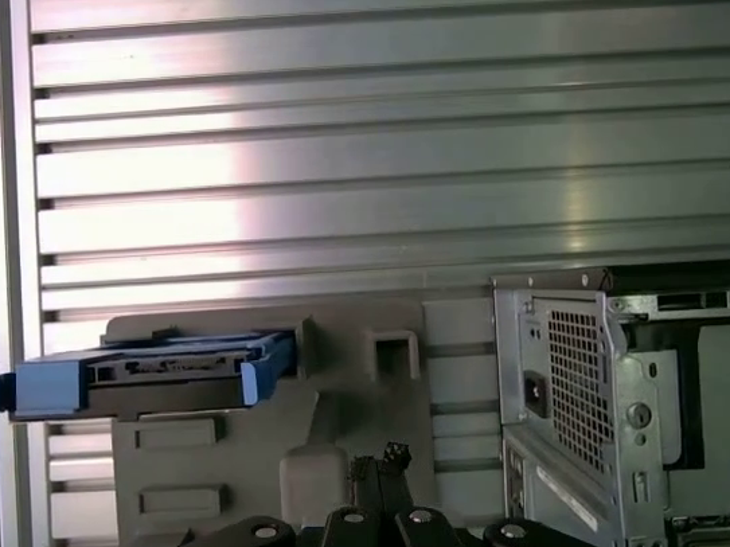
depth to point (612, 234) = 37 cm
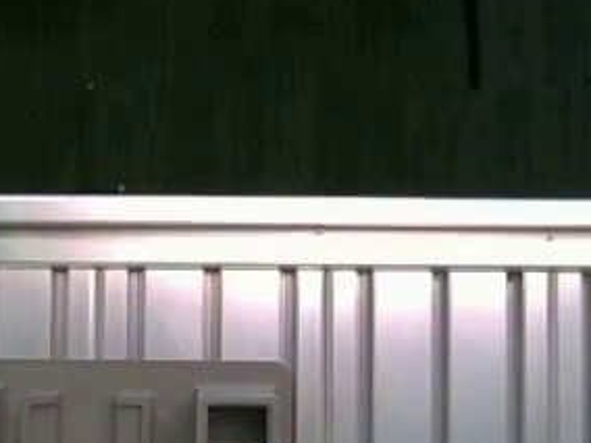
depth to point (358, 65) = 129 cm
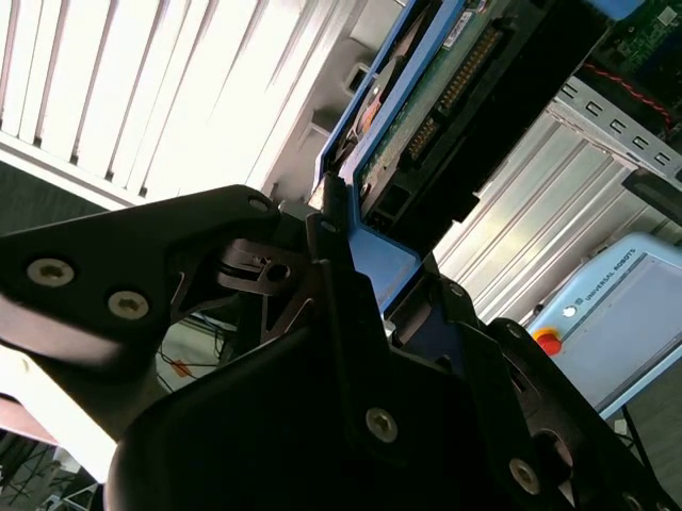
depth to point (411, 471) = 7 cm
